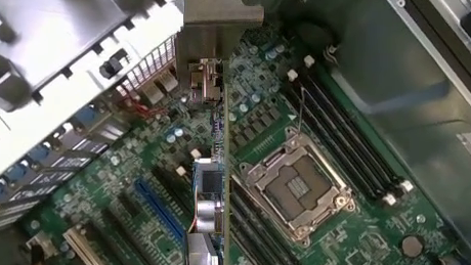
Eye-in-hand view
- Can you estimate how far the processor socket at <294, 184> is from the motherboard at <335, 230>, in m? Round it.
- approximately 0.06m
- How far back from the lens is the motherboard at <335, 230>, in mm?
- approximately 387mm
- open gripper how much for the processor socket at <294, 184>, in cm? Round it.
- approximately 8cm
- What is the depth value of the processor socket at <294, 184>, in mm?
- approximately 386mm
